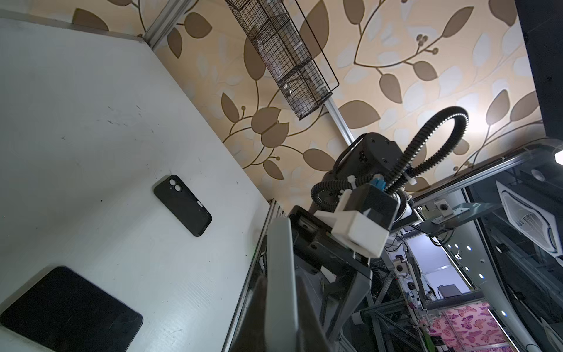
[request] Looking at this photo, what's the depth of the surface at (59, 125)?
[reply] 35.4 centimetres
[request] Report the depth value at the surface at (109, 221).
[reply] 34.9 centimetres
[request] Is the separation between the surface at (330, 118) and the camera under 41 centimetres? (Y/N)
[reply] N
